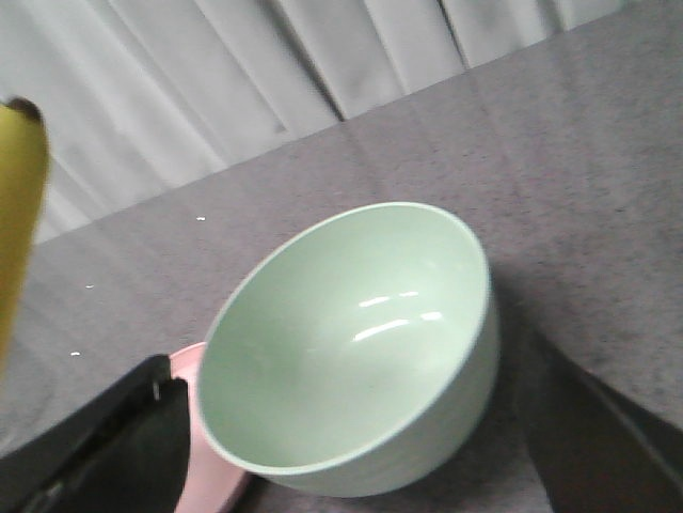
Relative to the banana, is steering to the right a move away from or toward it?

away from

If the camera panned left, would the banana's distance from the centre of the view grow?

no

